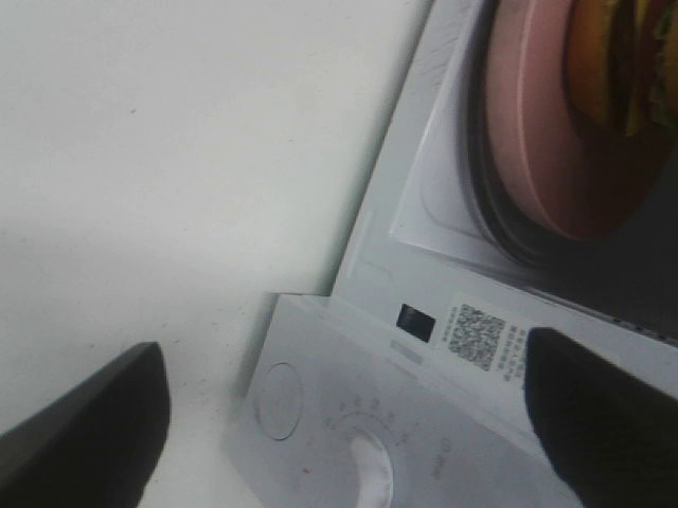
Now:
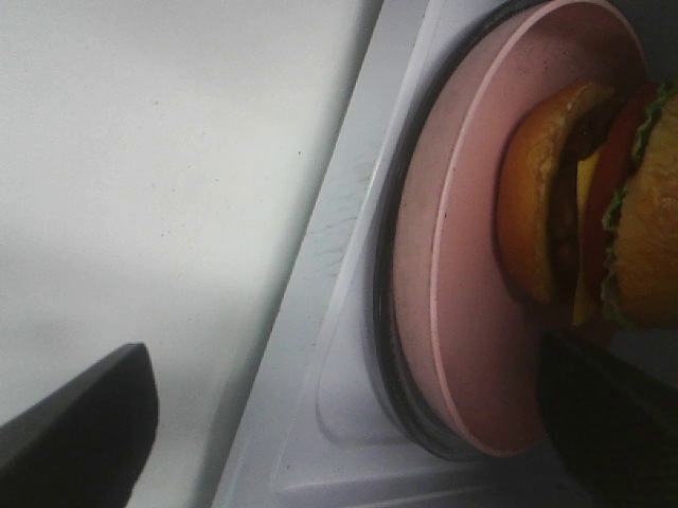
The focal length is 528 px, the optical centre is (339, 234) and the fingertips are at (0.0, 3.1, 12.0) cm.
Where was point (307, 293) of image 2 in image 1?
[415, 103]
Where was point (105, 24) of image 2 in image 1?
out of view
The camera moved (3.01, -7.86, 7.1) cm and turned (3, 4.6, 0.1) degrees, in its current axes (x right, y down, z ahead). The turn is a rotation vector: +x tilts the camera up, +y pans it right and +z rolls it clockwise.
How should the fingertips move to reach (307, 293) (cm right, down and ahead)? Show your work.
In image 1: (415, 103)
Lens distortion: small
Without the rotation = (415, 103) rotated by (-3, -4.6, -0.1) degrees = (371, 133)
Parallax in y = 133 − 293 = -160 px
Pixels from centre = 133 − 234 = -101 px
Depth = (focal length × move down − pixels from centre × move ahead) ÷ parallax = (528 × (-7.86) − (-101) × 7.1) ÷ (-160) = (-4150.08 − (-717.1)) ÷ (-160) = -3432.98 ÷ (-160) = 21.5 cm
Right of the camera = (x − centre x) × depth ÷ focal length = (307 − 339) × 21.5 ÷ 528 = -1.3 cm
Down from the camera = (y − centre y) × depth ÷ focal length = (293 − 234) × 21.5 ÷ 528 = 2.4 cm
From the fingertips = (right, down, depth) − fingertips = (-1.3, 2.4, 21.5) − (0.0, 3.1, 12.0) = (-1.3, -0.7, 9.5) cm
Would closing now pinch that exact spot? no
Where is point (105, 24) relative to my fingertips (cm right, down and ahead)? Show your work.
In image 1: out of view, so can't triangulate
Depth by eye ≈ 17.6 cm
Right of the camera = (x − centre x) × depth ÷ focal length = (105 − 339) × 17.6 ÷ 528 = -7.8 cm
Down from the camera = (y − centre y) × depth ÷ focal length = (24 − 234) × 17.6 ÷ 528 = -7.0 cm
From the fingertips = (right, down, depth) − fingertips = (-7.8, -7.0, 17.6) − (0.0, 3.1, 12.0) = (-7.8, -10.1, 5.6) cm
Would closing now pinch that exact spot? no
